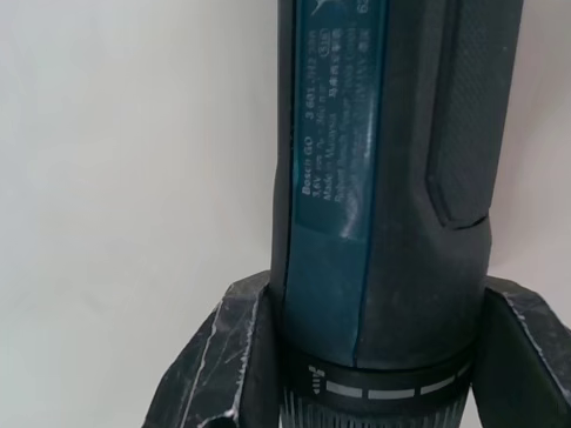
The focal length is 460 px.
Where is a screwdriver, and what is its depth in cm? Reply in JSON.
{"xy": [397, 41], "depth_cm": 5.8}
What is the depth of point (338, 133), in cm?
6.2
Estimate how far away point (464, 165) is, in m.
0.066
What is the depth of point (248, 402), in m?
0.065
